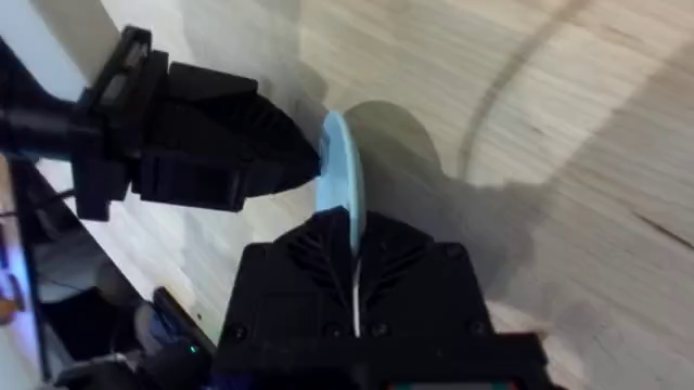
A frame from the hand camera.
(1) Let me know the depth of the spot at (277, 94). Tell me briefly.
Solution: Roughly 28.3 centimeters from the viewpoint.
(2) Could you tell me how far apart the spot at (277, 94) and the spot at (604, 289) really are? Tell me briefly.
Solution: roughly 22.9 centimeters
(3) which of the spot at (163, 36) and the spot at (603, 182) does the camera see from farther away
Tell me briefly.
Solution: I'd go with the spot at (163, 36).
